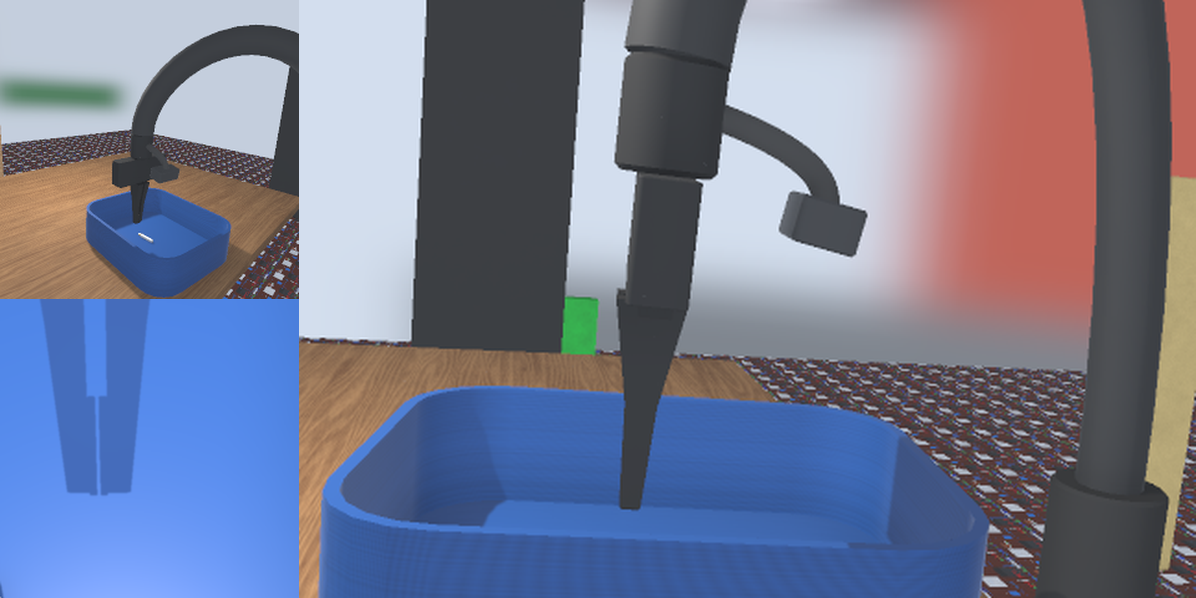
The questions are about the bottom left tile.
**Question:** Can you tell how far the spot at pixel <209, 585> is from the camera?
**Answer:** 20.8 centimetres

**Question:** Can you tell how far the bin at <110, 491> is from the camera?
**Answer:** 20.3 centimetres

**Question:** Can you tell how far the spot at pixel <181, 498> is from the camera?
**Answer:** 20.4 centimetres

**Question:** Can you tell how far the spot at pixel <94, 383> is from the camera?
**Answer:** 19.9 centimetres

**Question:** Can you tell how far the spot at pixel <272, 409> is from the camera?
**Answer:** 20.4 centimetres

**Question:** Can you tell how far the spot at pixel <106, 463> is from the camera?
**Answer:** 20.2 centimetres

